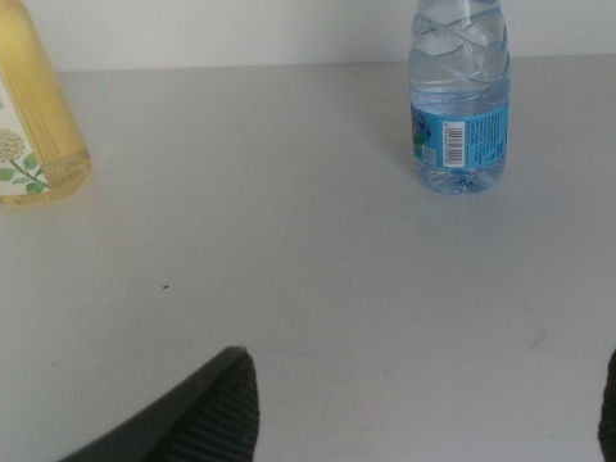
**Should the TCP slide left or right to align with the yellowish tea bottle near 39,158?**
It's left for the yellowish tea bottle near 39,158.

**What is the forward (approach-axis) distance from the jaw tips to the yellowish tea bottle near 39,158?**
Approximately 29.9 centimetres.

